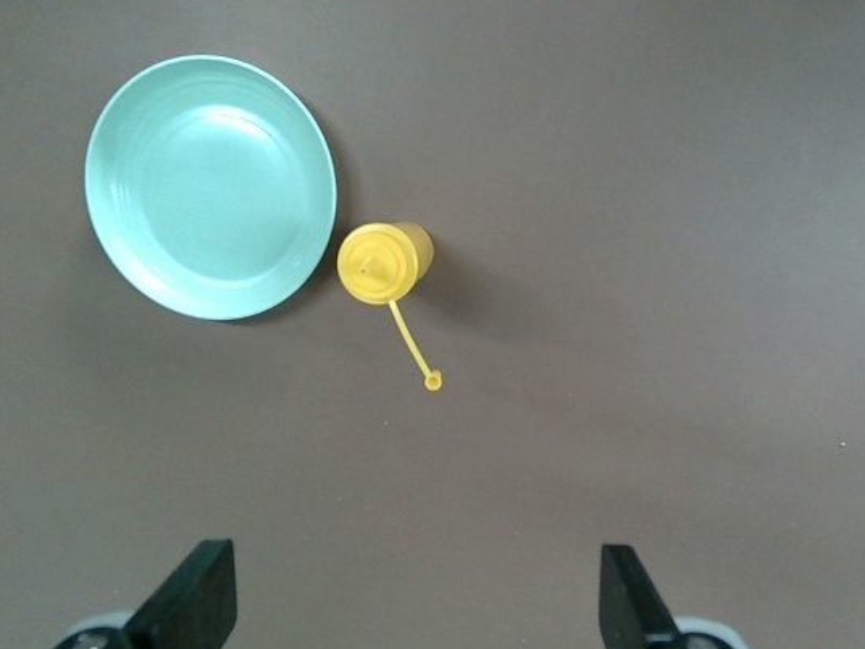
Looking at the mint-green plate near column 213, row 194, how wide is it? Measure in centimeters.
20 cm
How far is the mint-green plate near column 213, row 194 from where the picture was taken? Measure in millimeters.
499 mm
